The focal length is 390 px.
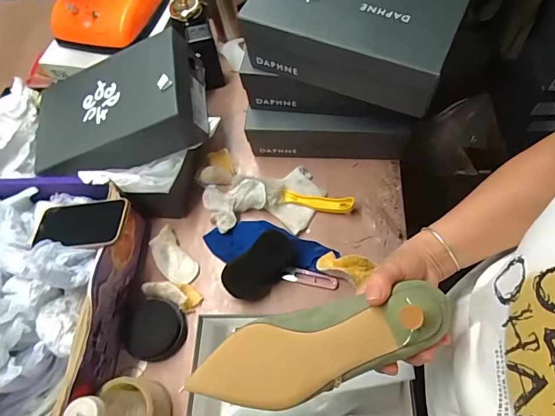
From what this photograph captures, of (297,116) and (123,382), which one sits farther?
(297,116)

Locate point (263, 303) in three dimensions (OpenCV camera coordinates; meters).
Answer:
(-0.022, 0.159, 0.661)

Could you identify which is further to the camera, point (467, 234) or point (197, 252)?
point (197, 252)

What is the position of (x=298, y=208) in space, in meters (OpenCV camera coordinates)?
(0.041, 0.000, 0.719)

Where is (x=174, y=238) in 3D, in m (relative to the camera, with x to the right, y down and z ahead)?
(-0.183, 0.053, 0.716)

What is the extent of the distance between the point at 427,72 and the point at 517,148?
741 millimetres

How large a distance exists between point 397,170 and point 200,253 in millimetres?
398

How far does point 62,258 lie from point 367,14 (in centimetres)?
54.0

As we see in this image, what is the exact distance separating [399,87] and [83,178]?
49.3cm

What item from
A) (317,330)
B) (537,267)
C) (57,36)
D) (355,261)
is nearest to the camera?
(537,267)

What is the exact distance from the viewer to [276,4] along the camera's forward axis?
0.548 m

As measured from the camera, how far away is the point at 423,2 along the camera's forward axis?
53.9cm

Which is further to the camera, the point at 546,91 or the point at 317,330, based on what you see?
the point at 546,91

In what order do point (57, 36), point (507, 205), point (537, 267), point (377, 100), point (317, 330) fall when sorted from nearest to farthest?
point (537, 267), point (317, 330), point (507, 205), point (377, 100), point (57, 36)

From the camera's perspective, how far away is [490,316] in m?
0.331

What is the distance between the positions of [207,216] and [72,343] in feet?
0.957

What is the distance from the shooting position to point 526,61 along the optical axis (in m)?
0.803

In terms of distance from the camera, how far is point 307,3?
1.823 feet

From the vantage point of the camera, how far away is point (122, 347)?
655mm

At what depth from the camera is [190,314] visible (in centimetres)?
66.7

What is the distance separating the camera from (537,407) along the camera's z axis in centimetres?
24.8

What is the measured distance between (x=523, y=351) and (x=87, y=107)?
706mm

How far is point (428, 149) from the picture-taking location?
3.557ft
